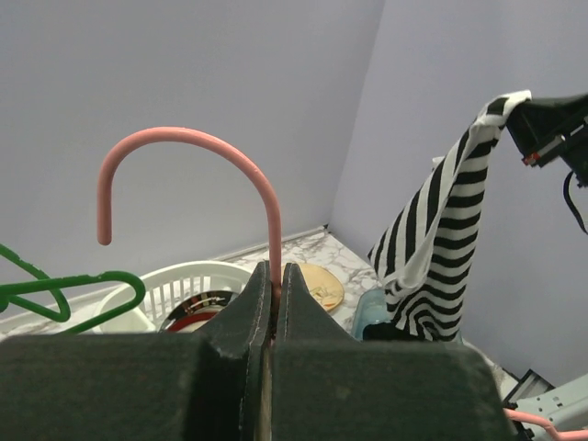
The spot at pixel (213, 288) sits 80.9 centimeters from the camera.
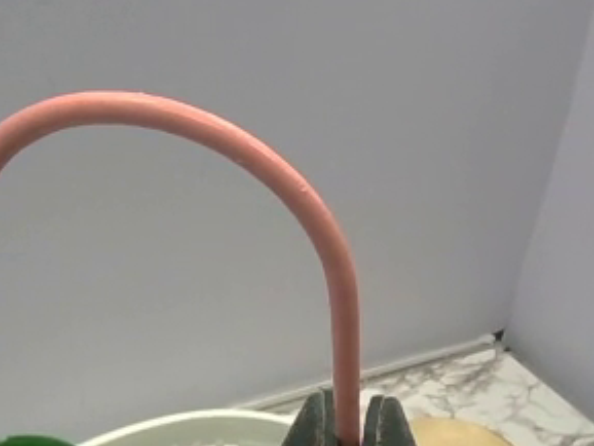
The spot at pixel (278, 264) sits 98.4 centimeters from the camera.
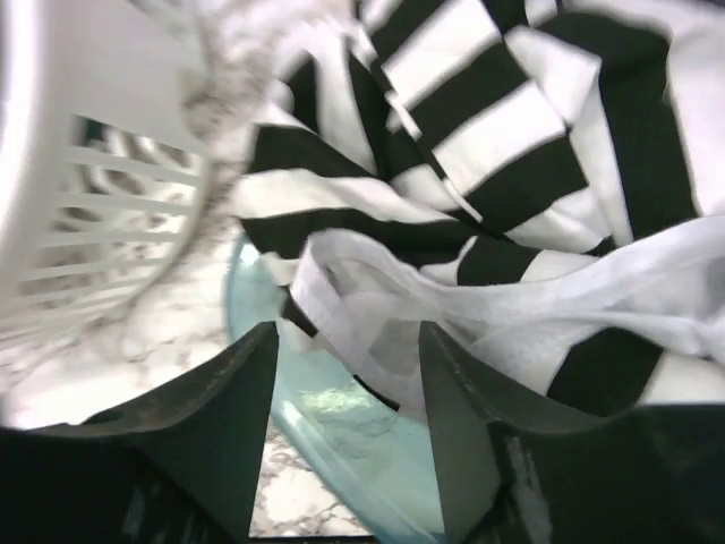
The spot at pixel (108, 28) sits 21.3 centimeters from the camera.
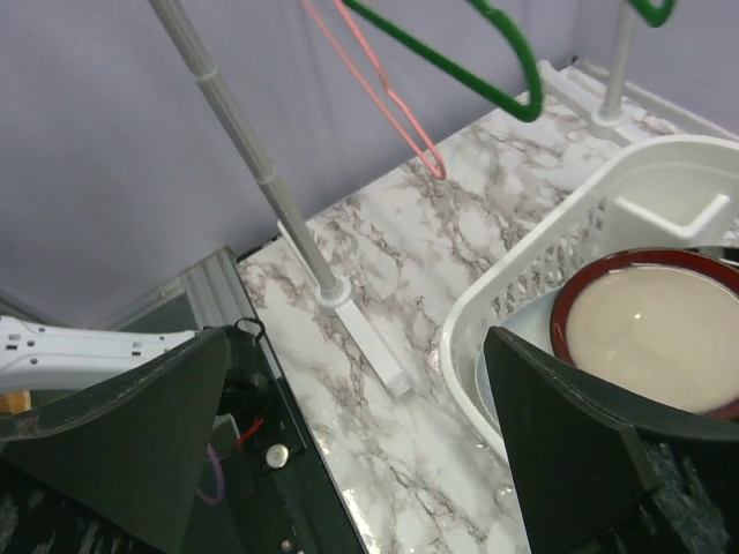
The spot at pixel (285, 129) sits 68.8 centimeters from the camera.
